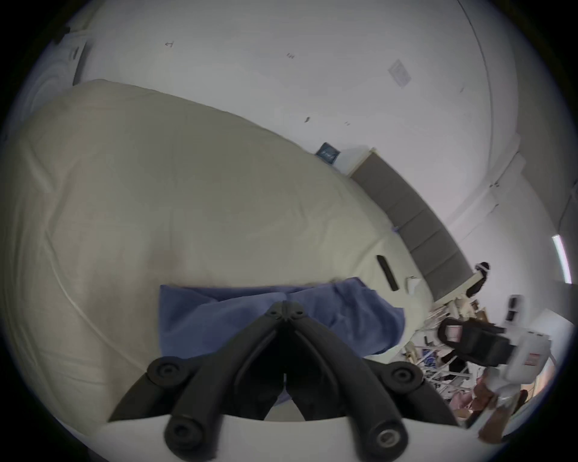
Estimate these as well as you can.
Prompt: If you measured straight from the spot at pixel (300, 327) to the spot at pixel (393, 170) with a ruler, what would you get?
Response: 128 cm

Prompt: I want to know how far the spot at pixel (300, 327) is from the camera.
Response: 7 cm

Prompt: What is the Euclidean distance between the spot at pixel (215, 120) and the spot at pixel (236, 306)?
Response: 68 cm

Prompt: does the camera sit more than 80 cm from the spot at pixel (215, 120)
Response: nope

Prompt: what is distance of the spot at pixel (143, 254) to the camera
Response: 15 cm

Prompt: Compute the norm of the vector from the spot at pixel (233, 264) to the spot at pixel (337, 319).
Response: 17 cm

